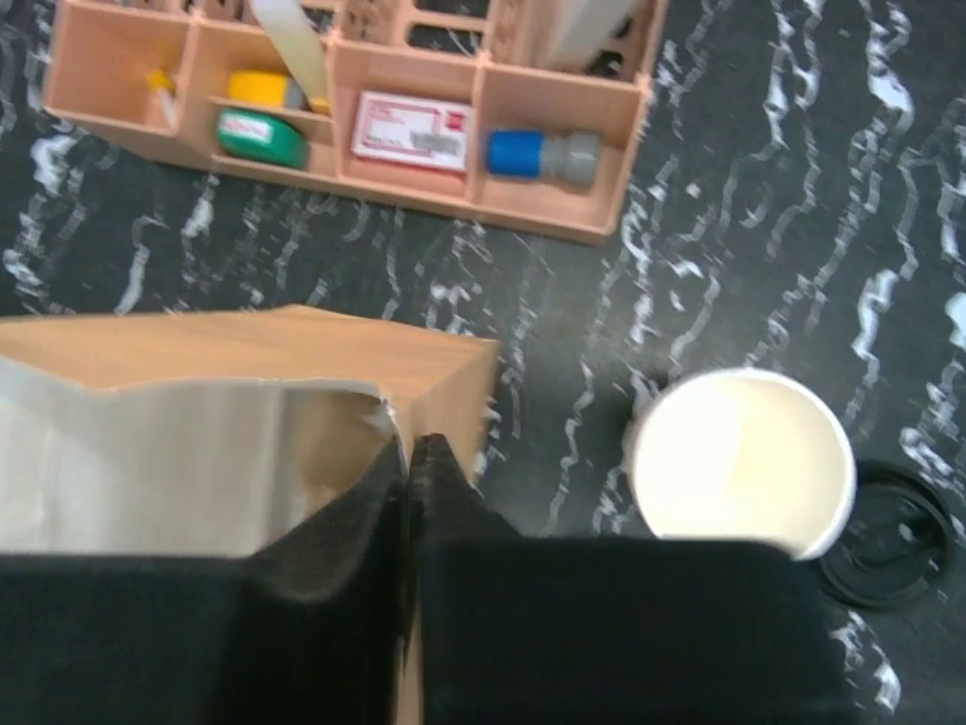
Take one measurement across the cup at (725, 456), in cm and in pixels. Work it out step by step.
Physical size ≈ 9.2 cm
Endpoints: (629, 441), (855, 477)
Size in the image = √((855 − 629)² + (477 − 441)²) = 229 px
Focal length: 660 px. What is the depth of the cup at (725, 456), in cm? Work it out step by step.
Depth = focal length × physical size / size in the image = 660 × 9.2 / 229 = 26.5 cm
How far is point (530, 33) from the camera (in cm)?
36.9
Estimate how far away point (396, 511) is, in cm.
10.0
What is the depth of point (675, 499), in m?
0.279
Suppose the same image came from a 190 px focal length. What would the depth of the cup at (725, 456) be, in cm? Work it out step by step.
Depth = focal length × physical size / size in the image = 190 × 9.2 / 229 = 7.6 cm
